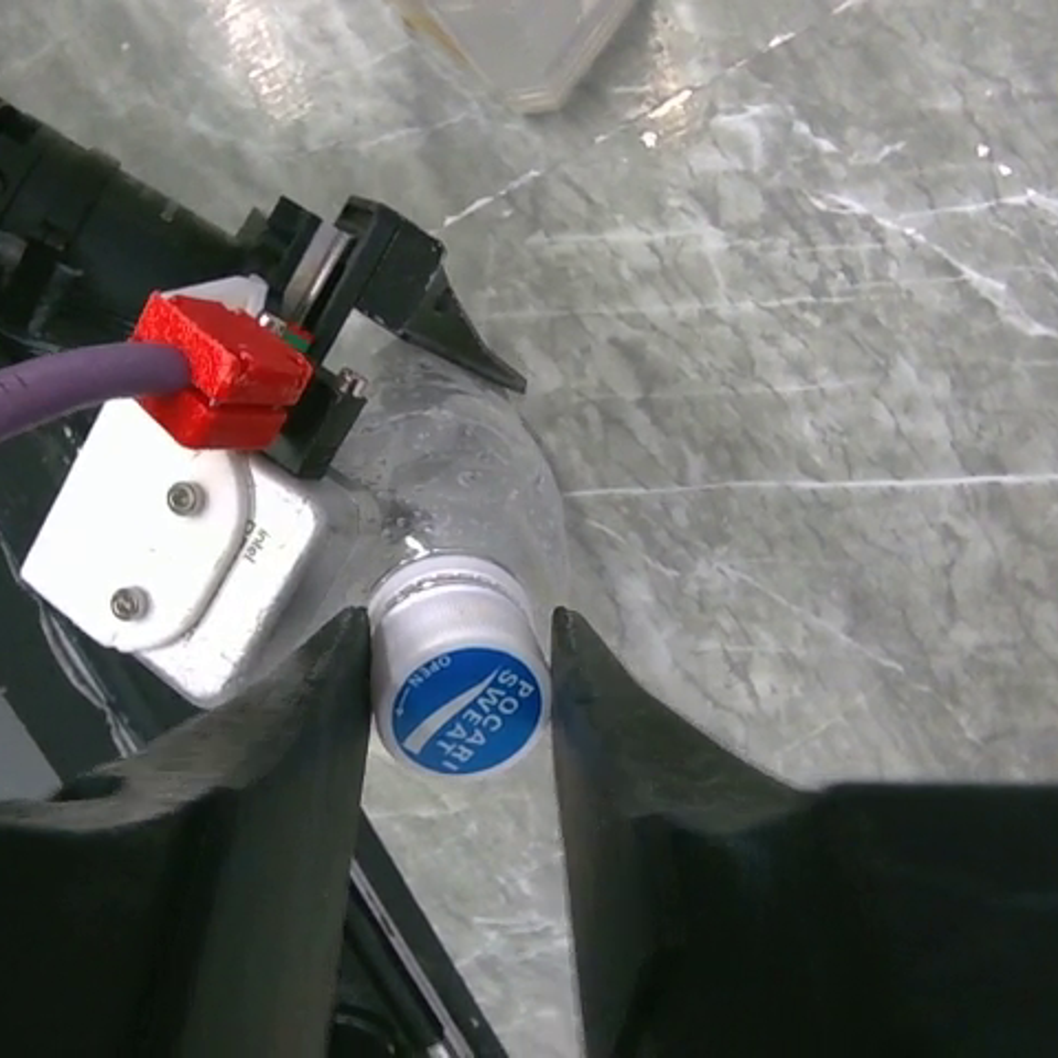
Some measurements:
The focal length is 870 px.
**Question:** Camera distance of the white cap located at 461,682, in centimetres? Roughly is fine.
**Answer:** Its depth is about 13 centimetres.

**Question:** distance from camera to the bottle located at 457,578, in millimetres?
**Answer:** It's roughly 141 millimetres from the lens.

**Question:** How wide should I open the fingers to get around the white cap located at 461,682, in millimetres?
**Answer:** Best guess: 26 millimetres.

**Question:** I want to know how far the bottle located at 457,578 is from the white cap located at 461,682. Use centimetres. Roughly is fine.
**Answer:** Estimated: 2 centimetres.

